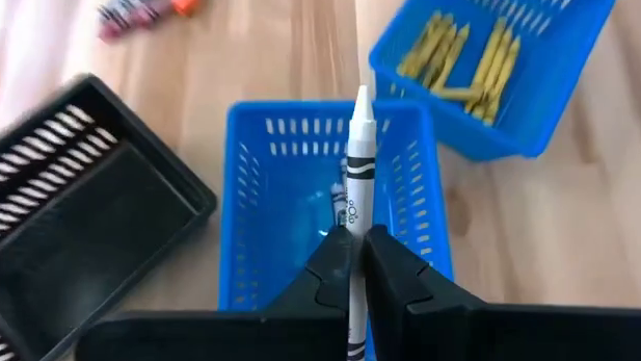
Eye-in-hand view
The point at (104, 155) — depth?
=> Its depth is about 231 mm.
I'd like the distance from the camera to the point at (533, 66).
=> I'd estimate 267 mm.
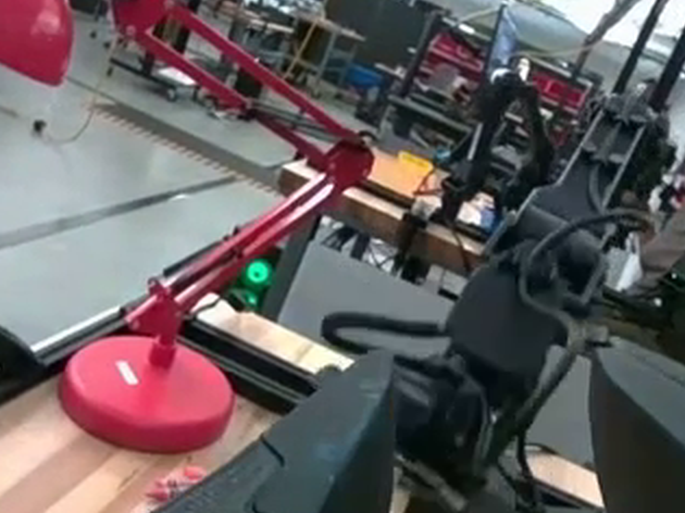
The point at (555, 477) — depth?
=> Its depth is about 773 mm.
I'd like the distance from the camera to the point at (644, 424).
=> I'd estimate 79 mm.
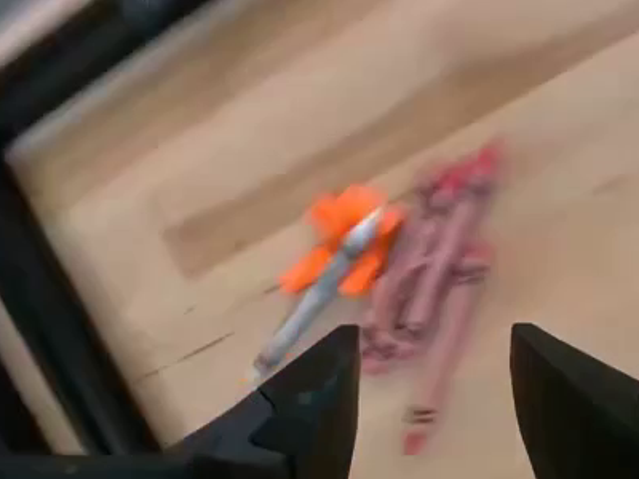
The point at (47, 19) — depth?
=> Its depth is about 228 mm.
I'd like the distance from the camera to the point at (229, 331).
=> I'd estimate 233 mm.
